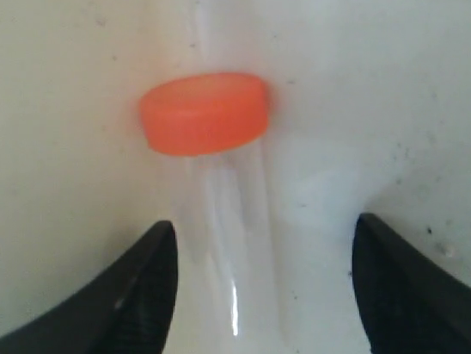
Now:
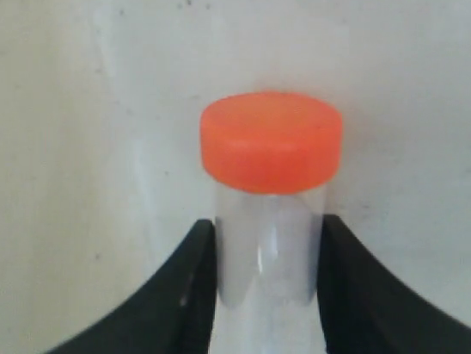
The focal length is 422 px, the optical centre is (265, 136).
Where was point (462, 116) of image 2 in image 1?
out of view
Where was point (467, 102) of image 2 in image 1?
out of view
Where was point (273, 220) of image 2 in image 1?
moved
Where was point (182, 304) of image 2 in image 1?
on the gripper
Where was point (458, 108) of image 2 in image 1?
out of view
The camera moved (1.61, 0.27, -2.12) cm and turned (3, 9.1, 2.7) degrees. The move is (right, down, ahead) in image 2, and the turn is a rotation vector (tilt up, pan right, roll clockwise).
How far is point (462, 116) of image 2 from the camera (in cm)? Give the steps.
Same point in image 1: out of view, so can't triangulate
Depth ≈ 11.7 cm
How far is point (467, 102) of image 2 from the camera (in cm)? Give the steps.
Same point in image 1: out of view, so can't triangulate
Depth ≈ 11.5 cm
